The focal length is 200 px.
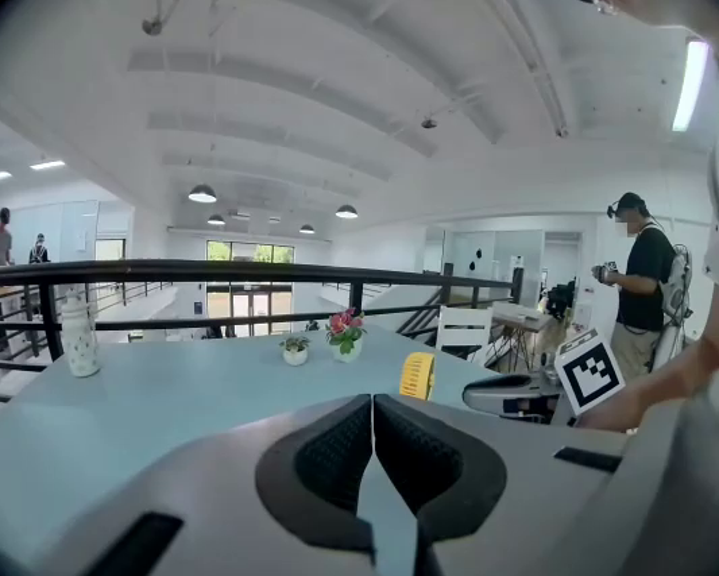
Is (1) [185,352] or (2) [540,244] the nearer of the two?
(1) [185,352]

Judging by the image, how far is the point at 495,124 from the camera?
2.440 meters

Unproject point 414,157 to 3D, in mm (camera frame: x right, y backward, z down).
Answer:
(1235, -4137, -3014)

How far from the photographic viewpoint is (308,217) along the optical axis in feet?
23.396

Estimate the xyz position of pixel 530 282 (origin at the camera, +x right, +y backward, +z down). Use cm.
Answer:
(405.6, -394.9, -16.6)

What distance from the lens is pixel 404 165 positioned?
4606mm

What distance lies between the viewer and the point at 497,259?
180.91 inches

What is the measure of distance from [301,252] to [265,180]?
8.988ft

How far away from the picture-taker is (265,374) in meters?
0.447

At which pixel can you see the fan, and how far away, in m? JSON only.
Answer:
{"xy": [417, 374], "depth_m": 0.270}

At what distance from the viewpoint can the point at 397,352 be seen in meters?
0.655

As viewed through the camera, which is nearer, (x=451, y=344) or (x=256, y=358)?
(x=256, y=358)

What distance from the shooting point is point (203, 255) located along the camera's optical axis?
5458 mm

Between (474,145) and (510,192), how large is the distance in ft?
4.115

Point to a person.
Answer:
[637,283]

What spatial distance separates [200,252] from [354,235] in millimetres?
4908

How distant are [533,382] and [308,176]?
594.5cm

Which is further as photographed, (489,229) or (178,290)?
(178,290)

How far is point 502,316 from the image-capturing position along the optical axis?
144.6 centimetres
